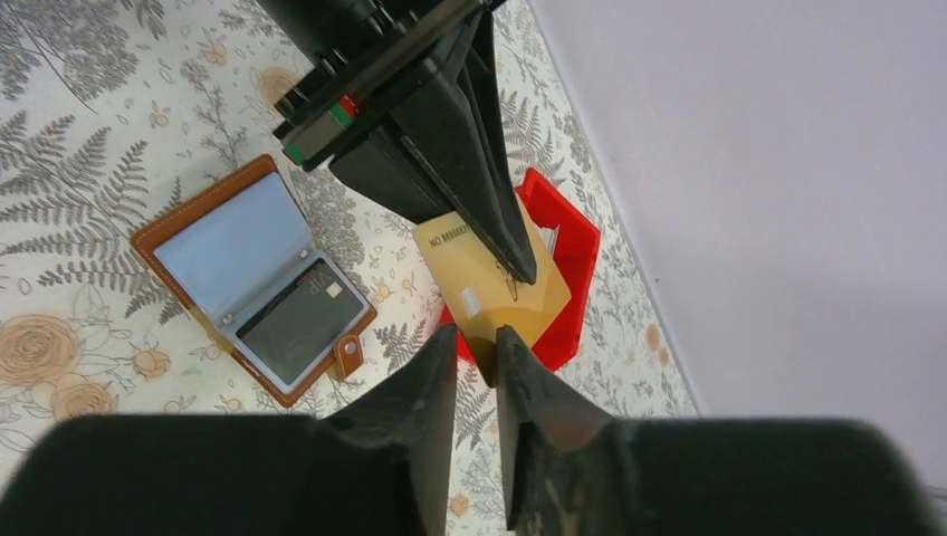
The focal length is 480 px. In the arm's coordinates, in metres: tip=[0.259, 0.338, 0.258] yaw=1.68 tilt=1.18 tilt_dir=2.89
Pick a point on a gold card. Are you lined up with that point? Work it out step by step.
Gold card: pixel (491, 300)
Going straight down, the gripper lands at: (249, 346)
Offset right in the image ~ 0.017 m
Offset up in the image ~ 0.012 m
Image right, in the arm's axes = (cos(yaw), sin(yaw)) = (cos(1.68), sin(1.68)) = (-0.109, 0.994)
Image up, in the arm's axes = (-sin(yaw), cos(yaw)) = (-0.994, -0.109)
Move = offset right * image right + offset up * image up = 0.017 * (-0.109, 0.994) + 0.012 * (-0.994, -0.109) = (-0.014, 0.016) m
New position = tip + move = (0.259, 0.338) + (-0.014, 0.016) = (0.245, 0.354) m
Distance to move = sqrt((-0.014)**2 + 0.016**2) = 0.021 m
Lined up (within 0.02 m)? 0.021 >= 0.02, so no
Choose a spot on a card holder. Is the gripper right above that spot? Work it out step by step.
Card holder: pixel (280, 309)
Going straight down, the gripper lands at: (249, 346)
Offset right in the image ~ 0.020 m
Offset up in the image ~ 0.027 m
Image right, in the arm's axes = (cos(yaw), sin(yaw)) = (cos(1.68), sin(1.68)) = (-0.109, 0.994)
Image up, in the arm's axes = (-sin(yaw), cos(yaw)) = (-0.994, -0.109)
Move = offset right * image right + offset up * image up = 0.020 * (-0.109, 0.994) + 0.027 * (-0.994, -0.109) = (-0.029, 0.017) m
New position = tip + move = (0.259, 0.338) + (-0.029, 0.017) = (0.230, 0.355) m
Distance to move = sqrt((-0.029)**2 + 0.017**2) = 0.034 m
Lined up (within 0.02 m)? 0.034 >= 0.02, so no
